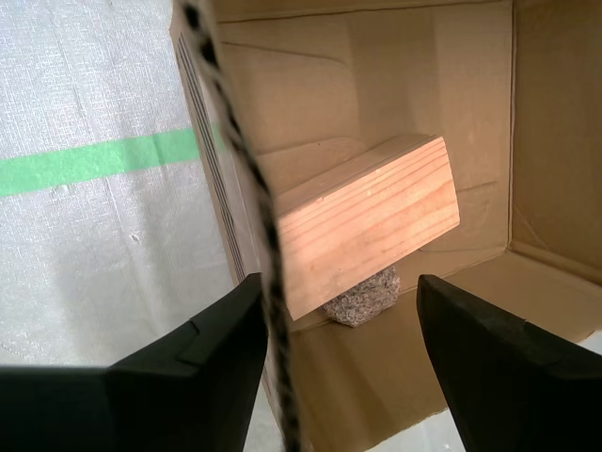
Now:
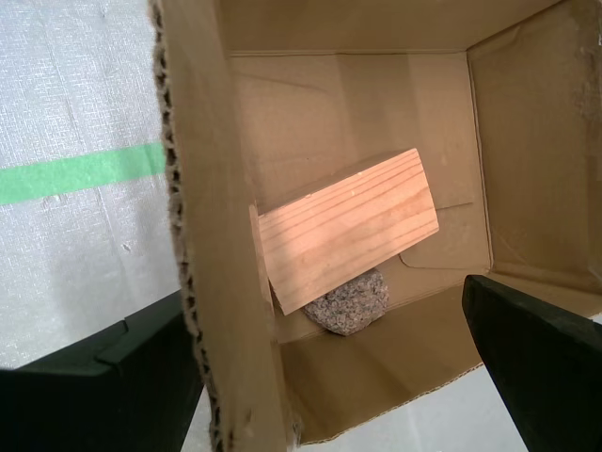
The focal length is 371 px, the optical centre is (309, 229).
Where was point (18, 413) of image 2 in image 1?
on the gripper
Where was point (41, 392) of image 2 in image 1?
on the gripper
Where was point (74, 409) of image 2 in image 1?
on the gripper
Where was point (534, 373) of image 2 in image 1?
on the gripper
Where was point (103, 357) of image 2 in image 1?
on the gripper
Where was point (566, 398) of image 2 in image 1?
on the gripper
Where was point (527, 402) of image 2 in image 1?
on the gripper
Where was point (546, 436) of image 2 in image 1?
on the gripper
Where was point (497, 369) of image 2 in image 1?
on the gripper
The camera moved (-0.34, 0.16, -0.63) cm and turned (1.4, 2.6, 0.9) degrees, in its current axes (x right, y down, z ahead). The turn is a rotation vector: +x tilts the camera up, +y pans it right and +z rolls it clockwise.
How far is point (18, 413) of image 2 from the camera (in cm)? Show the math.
Same point in image 1: it moves with the camera, so can't triangulate
Depth by eye ≈ 4.0 cm
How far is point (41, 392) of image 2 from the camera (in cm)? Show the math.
Same point in image 1: it moves with the camera, so can't triangulate
Depth by eye ≈ 4.3 cm
